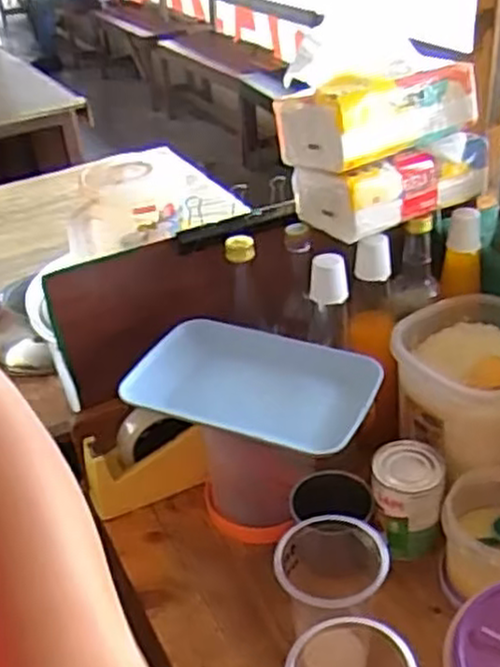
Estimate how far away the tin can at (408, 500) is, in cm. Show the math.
Endpoints: (406, 439), (406, 560)
Actual span ≈ 12.5 cm
Apparent span = 560 - 439 = 121 px
Focal length ≈ 750 px
Distance from the camera = focal length × actual span / apparent span = 750 × 12.5 / 121 = 77.5 cm
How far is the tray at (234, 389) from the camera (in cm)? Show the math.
Endpoints: (143, 356), (368, 413)
Actual span ≈ 22.4 cm
Apparent span = √((368 - 143)² + (413 - 356)²) = 232 px
Distance from the camera = focal length × actual span / apparent span = 750 × 22.4 / 232 = 72.4 cm
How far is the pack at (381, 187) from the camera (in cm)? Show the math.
Endpoints: (295, 211), (487, 169)
Actual span ≈ 21.3 cm
Apparent span = √((487 - 295)² + (211 - 169)²) = 197 px
Distance from the camera = focal length × actual span / apparent span = 750 × 21.3 / 197 = 81.1 cm
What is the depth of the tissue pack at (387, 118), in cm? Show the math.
Endpoints: (279, 148), (474, 77)
Actual span ≈ 21.6 cm
Apparent span = √((474 - 279)² + (148 - 77)²) = 208 px
Distance from the camera = focal length × actual span / apparent span = 750 × 21.6 / 208 = 77.9 cm
